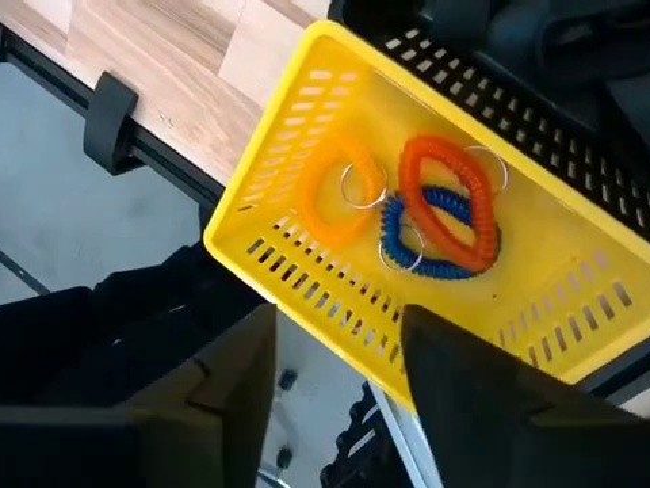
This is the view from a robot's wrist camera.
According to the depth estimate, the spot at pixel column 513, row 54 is 0.174 m from the camera.
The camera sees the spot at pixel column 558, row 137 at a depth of 0.173 m.
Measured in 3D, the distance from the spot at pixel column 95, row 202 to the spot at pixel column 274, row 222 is 1.498 m.
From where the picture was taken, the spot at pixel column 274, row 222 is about 0.231 m away.
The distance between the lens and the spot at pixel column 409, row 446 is 0.207 m.
